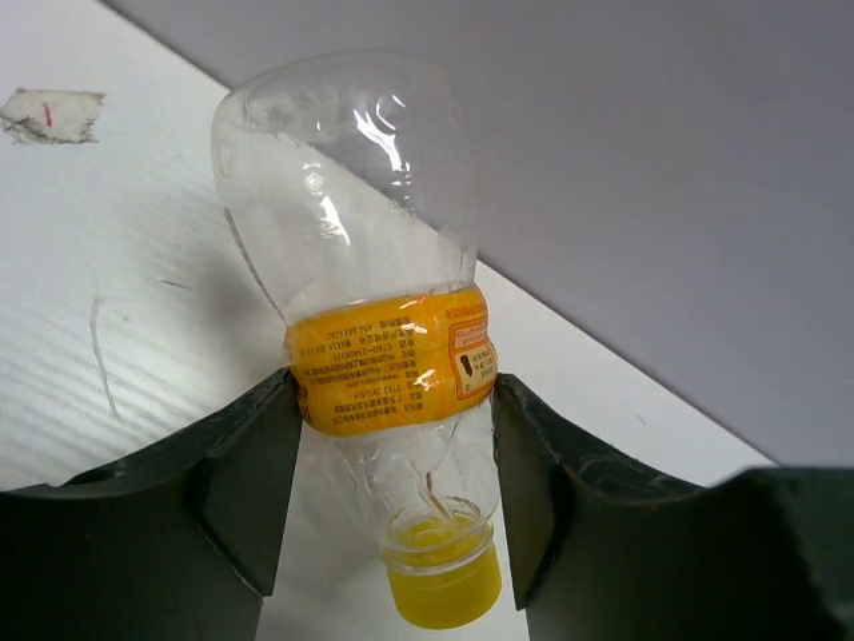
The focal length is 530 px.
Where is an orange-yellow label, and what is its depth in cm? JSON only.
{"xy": [394, 361], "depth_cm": 11.4}
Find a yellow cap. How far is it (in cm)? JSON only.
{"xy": [441, 581], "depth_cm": 13.4}
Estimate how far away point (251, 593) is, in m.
0.103
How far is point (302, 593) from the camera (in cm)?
17.2
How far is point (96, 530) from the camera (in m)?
0.054
